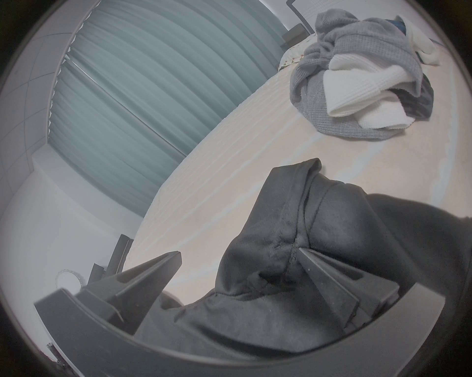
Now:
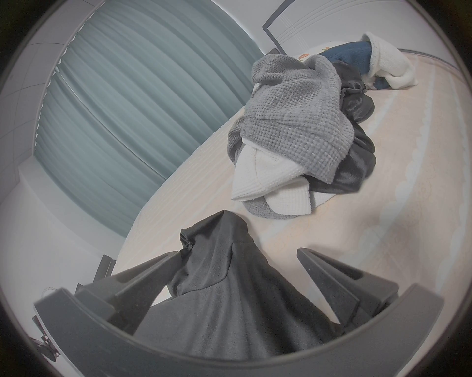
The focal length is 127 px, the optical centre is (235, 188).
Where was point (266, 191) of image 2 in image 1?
[376, 95]
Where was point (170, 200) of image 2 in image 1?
[199, 166]
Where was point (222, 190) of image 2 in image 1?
[280, 134]
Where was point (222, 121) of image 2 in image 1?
[245, 95]
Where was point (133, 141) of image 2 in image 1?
[152, 118]
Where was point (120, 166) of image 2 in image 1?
[138, 144]
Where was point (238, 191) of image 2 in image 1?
[340, 100]
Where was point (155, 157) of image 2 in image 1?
[175, 134]
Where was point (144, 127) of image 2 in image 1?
[164, 102]
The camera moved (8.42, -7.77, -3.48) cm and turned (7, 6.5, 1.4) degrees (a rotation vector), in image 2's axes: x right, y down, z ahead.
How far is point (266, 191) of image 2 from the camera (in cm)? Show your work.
Match in image 1: (376, 95)
Lens distortion: too large to triangulate
Estimated depth ≈ 11.7 cm
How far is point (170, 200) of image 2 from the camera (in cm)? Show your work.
Match in image 1: (199, 166)
Lens distortion: too large to triangulate
Estimated depth ≈ 52.9 cm
